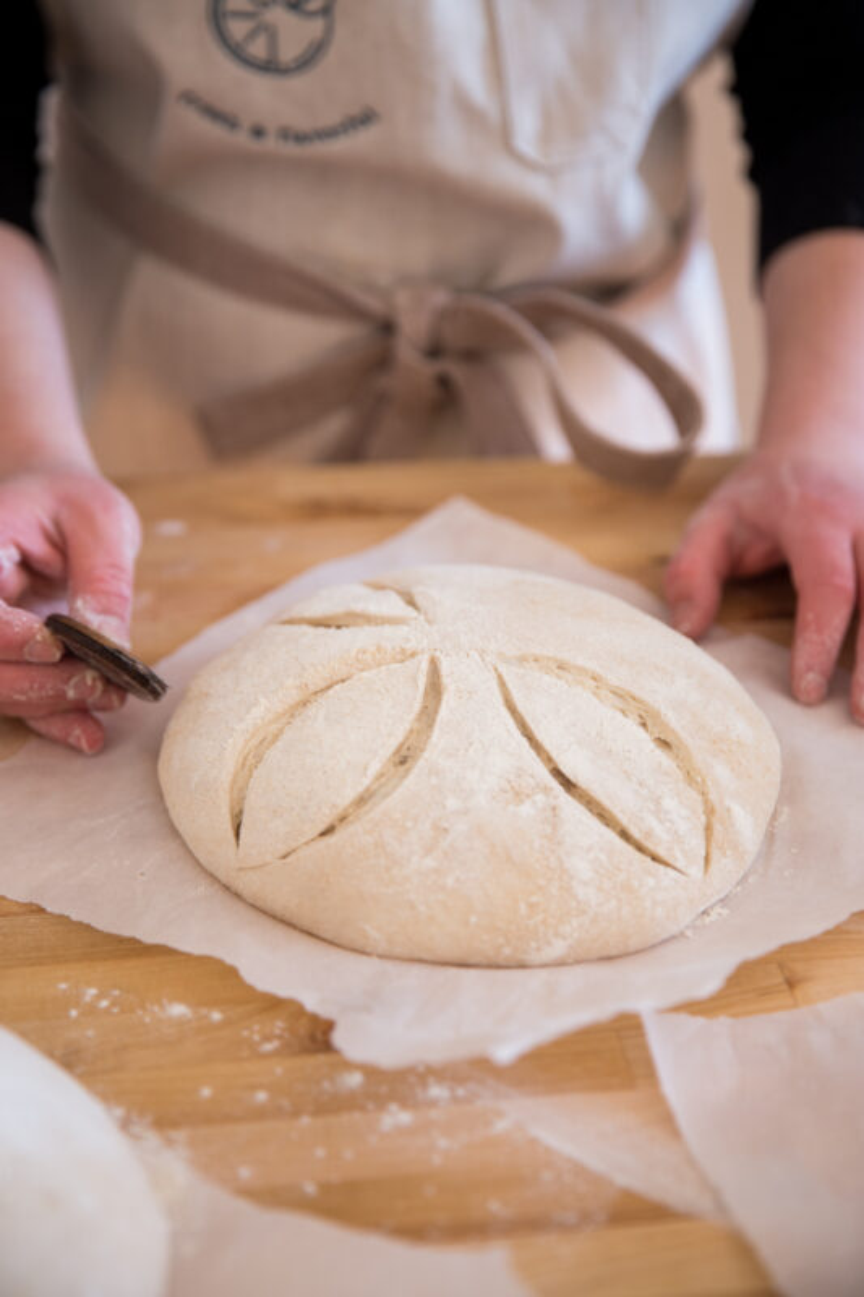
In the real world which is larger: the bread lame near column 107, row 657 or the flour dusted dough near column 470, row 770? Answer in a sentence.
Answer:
When the bread lame near column 107, row 657 is compared to the flour dusted dough near column 470, row 770, the one with the greater longest dimension is the flour dusted dough.
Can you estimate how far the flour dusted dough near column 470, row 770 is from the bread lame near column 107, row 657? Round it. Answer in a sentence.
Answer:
Taking depth into account, the bread lame near column 107, row 657 and the flour dusted dough near column 470, row 770 are 15 centimeters apart.
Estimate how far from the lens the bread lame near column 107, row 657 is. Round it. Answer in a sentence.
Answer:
The camera sees the bread lame near column 107, row 657 at a depth of 65 centimeters.
